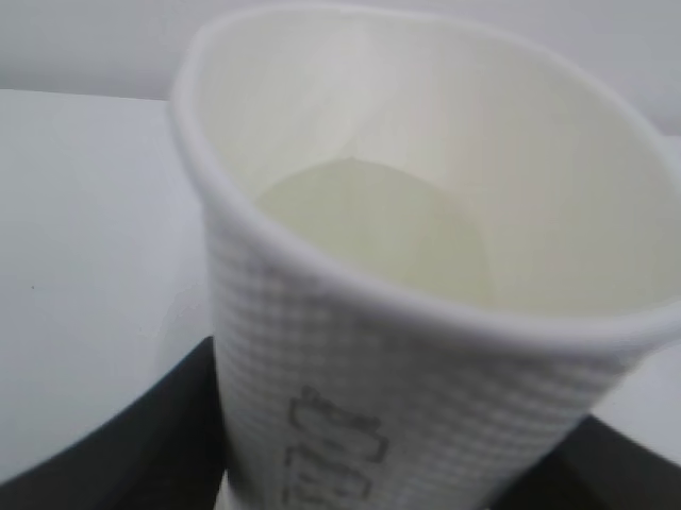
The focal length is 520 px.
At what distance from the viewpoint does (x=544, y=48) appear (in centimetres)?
32.7

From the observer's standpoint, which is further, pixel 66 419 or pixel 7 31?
pixel 7 31

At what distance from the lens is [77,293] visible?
18.9 cm

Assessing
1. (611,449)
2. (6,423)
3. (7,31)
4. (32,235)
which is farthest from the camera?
(7,31)

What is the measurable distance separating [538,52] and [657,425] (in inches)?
9.25

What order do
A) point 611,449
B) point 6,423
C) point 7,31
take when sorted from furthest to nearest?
point 7,31 > point 6,423 > point 611,449

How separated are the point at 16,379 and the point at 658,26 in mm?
375

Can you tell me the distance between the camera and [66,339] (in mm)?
174

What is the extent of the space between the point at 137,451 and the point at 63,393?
0.107 m

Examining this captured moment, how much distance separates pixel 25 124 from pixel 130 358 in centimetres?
15.8

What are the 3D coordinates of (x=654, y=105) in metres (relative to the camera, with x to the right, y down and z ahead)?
(0.215, -0.091, 0.362)

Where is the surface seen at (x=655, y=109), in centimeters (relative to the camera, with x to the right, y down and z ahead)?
(21.7, -8.9, 36.5)

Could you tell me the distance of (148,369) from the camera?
17.0 cm

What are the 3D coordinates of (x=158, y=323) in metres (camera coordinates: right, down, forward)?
(-0.064, 0.030, 0.184)

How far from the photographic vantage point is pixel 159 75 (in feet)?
1.053

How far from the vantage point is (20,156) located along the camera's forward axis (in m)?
0.243

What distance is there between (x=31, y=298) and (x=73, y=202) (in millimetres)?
54

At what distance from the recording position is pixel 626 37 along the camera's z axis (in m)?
0.326

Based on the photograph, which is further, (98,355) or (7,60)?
(7,60)

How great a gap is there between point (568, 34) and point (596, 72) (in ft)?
0.121

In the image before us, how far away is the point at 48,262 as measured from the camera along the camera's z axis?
0.198 m

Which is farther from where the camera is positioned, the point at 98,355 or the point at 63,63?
the point at 63,63

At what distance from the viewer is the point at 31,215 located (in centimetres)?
21.5
